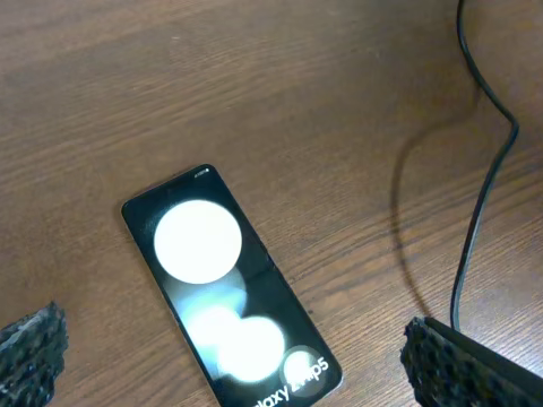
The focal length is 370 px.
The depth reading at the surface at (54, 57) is 0.285 m.
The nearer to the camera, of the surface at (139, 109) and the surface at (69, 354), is the surface at (69, 354).
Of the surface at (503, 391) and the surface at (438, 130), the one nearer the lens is the surface at (503, 391).
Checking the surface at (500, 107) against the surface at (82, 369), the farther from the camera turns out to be the surface at (500, 107).
